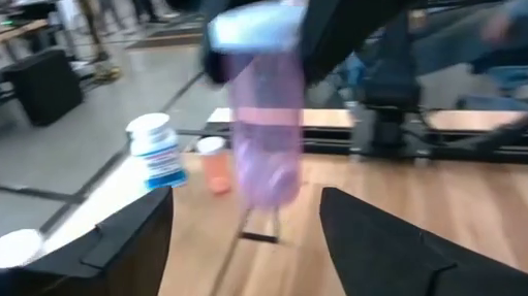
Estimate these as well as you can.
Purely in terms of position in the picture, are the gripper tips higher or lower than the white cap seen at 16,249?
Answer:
Higher.
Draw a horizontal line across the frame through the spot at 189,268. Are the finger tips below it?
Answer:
No.
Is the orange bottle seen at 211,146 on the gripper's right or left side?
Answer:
Left.
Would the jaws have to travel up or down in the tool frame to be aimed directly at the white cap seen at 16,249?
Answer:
Down.
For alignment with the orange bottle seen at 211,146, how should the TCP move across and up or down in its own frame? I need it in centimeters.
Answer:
Left 2.4 cm, down 6.6 cm.
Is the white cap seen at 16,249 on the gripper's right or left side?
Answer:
Left.
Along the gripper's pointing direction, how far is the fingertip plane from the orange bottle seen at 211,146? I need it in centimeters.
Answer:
Approximately 23.4 cm.
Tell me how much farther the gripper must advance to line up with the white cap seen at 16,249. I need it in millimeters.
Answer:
Approximately 95 mm.
